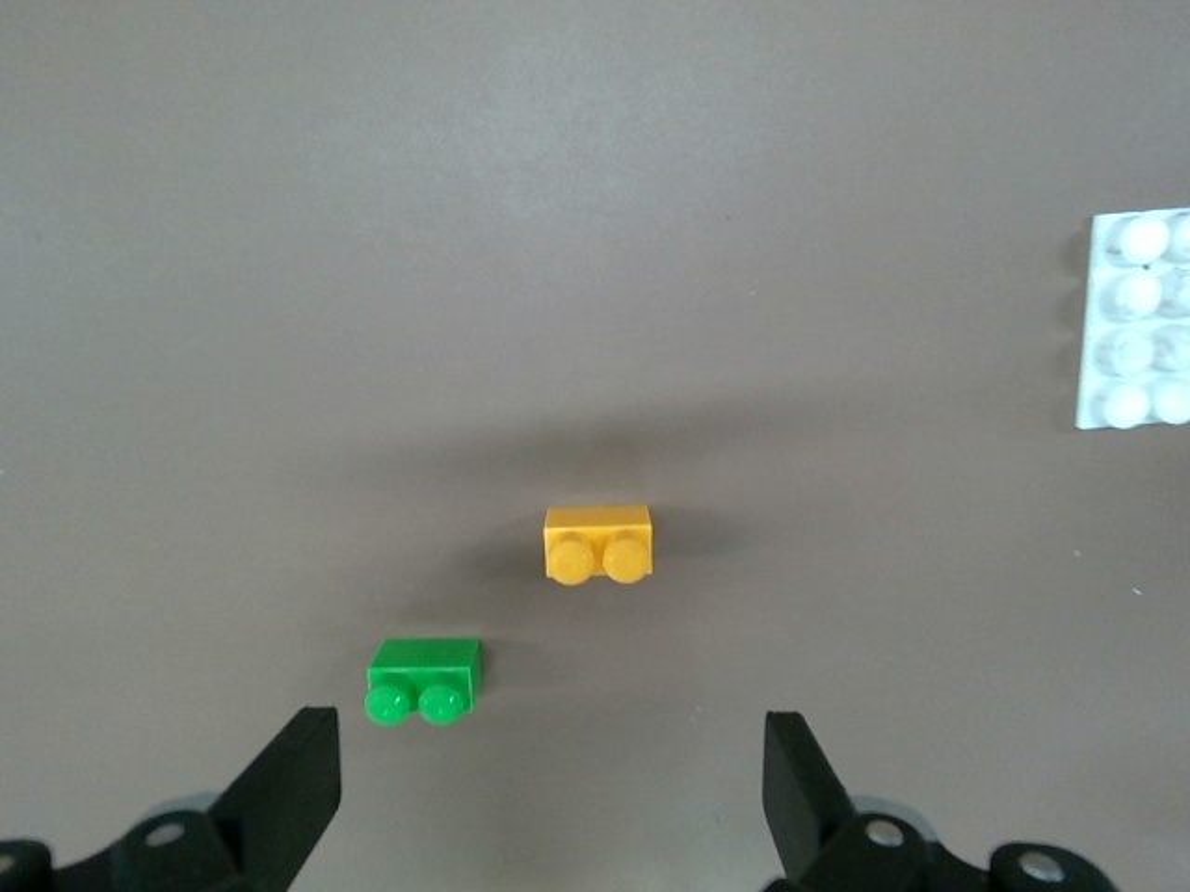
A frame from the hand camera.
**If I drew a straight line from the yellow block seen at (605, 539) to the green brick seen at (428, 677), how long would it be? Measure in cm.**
13.8

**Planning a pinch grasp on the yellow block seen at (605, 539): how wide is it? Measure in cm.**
6.0

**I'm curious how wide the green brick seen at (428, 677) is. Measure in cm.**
6.7

